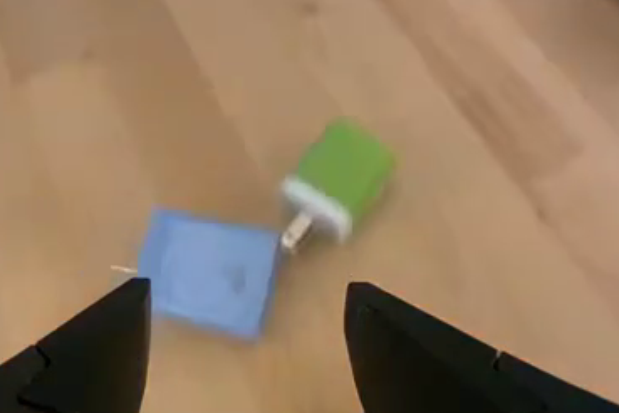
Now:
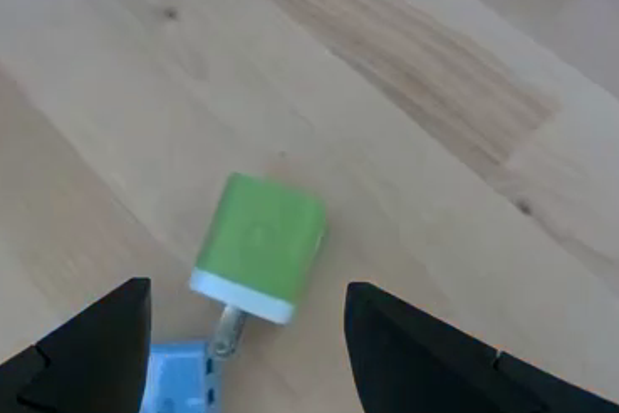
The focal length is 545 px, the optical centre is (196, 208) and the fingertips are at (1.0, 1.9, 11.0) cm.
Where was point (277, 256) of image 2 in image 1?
[353, 181]
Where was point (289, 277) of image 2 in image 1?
[356, 199]
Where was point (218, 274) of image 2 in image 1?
[305, 182]
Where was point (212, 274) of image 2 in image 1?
[300, 181]
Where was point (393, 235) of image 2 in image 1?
[436, 207]
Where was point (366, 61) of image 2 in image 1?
[450, 79]
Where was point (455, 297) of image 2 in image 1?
[472, 265]
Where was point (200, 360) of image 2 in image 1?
[272, 247]
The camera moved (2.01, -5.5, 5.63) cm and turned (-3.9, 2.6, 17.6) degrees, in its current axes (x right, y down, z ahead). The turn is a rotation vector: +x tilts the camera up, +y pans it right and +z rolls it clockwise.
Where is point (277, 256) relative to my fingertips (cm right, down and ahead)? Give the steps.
In image 1: (353, 181)
Lens distortion: small
Corrected for the turn = (353, 181) rotated by (3.9, -2.6, -17.6) degrees = (307, 102)
Parallax in y = 102 - 256 = -154 px
Pixels from centre = 102 - 208 = -106 px
Depth = (focal length * move down - pixels from centre * move ahead) / parallax = (545 * (-5.5) - (-106) * 5.63) / (-154) = (-2997.5 - (-596.78)) / (-154) = -2400.72 / (-154) = 15.6 cm
Right of the camera = (x - centre x) * depth / focal length = (277 - 196) * 15.6 / 545 = 2.3 cm
Down from the camera = (y - centre y) * depth / focal length = (256 - 208) * 15.6 / 545 = 1.4 cm
From the fingertips = (right, down, depth) - fingertips = (2.3, 1.4, 15.6) - (1.0, 1.9, 11.0) = (1.3, -0.5, 4.6) cm
Between the fingers? no
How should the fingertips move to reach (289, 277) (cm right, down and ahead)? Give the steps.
In image 1: (356, 199)
Lens distortion: small
Corrected for the turn = (356, 199) rotated by (3.9, -2.6, -17.6) degrees = (315, 119)
Parallax in y = 119 - 277 = -158 px
Pixels from centre = 119 - 208 = -89 px
Depth = (focal length * move down - pixels from centre * move ahead) / parallax = (545 * (-5.5) - (-89) * 5.63) / (-158) = (-2997.5 - (-501.07)) / (-158) = -2496.43 / (-158) = 15.8 cm
Right of the camera = (x - centre x) * depth / focal length = (289 - 196) * 15.8 / 545 = 2.7 cm
Down from the camera = (y - centre y) * depth / focal length = (277 - 208) * 15.8 / 545 = 2.0 cm
From the fingertips = (right, down, depth) - fingertips = (2.7, 2.0, 15.8) - (1.0, 1.9, 11.0) = (1.7, 0.1, 4.8) cm
Between the fingers? no
